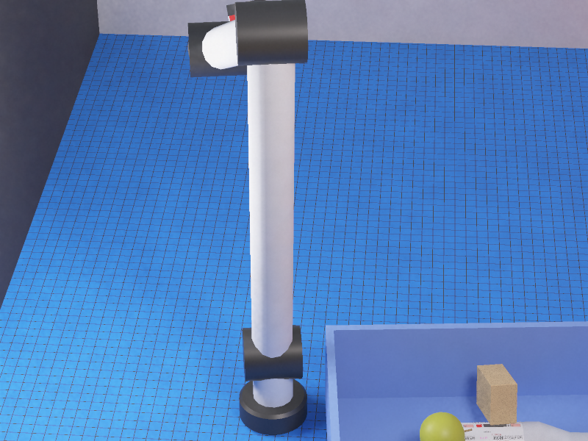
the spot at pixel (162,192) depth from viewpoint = 8.8 ft
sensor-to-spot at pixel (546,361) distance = 7.3 ft
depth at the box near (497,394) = 7.0 ft
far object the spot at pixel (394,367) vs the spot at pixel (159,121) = the spot at pixel (159,121)
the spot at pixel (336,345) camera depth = 7.3 ft
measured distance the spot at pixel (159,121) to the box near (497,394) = 3.2 ft
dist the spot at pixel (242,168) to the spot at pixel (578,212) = 1.8 ft
